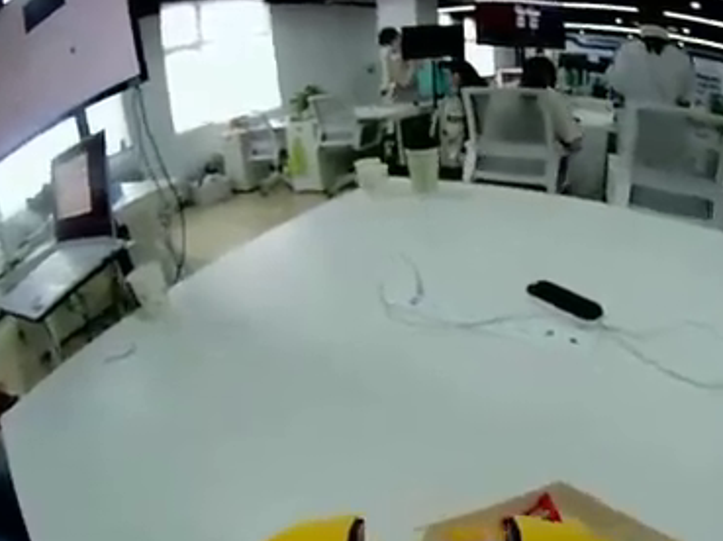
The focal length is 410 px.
The actual distance between the black remote at (563, 302) and the surface at (89, 218) is close to 93.9 cm.
The actual distance between the surface at (310, 55) and the surface at (643, 498) is close to 614.6 cm.
The actual distance between the surface at (296, 408) and the surface at (181, 171) is close to 471.4 cm.
The actual distance between the surface at (533, 449) and the surface at (189, 67) is close to 524.2 cm.
Seen from the camera, the black remote at (563, 302) lies at a depth of 50.4 cm.
